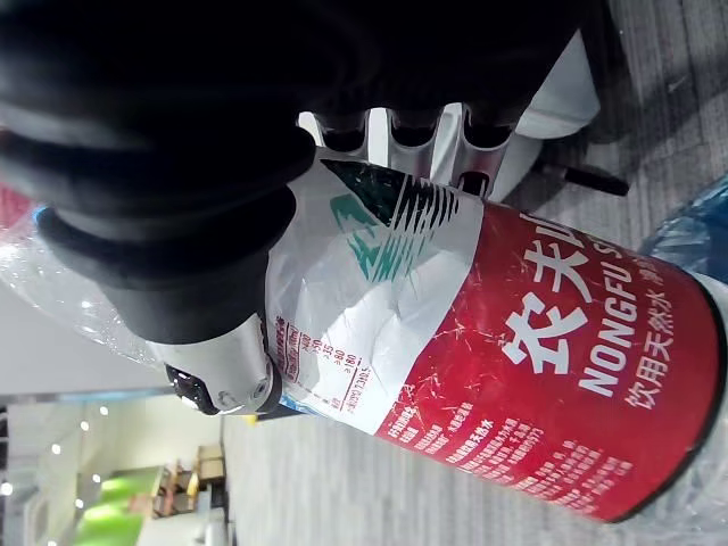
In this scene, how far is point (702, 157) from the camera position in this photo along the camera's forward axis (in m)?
0.415

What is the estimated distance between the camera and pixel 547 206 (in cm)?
60.9

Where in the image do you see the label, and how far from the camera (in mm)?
(512,329), 78 mm

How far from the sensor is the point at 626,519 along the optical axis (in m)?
0.083

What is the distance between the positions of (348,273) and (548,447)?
0.199ft

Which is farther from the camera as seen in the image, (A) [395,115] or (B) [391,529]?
(B) [391,529]

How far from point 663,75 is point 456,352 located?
612 millimetres

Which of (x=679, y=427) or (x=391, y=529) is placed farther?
(x=391, y=529)

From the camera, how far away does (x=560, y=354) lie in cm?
7.7

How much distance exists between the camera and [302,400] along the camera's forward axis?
0.093 meters

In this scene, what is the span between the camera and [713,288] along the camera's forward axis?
0.088 metres

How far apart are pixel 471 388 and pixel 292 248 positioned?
0.170 ft

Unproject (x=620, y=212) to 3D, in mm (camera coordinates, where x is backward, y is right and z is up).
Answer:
(-500, 379, 104)

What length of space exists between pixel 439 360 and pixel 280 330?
0.125 feet

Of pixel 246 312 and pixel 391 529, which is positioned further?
pixel 391 529

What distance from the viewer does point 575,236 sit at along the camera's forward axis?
0.093m

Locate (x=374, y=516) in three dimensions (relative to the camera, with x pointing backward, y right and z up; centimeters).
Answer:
(-109.6, 5.5, -74.1)

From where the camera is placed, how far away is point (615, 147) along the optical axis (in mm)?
508
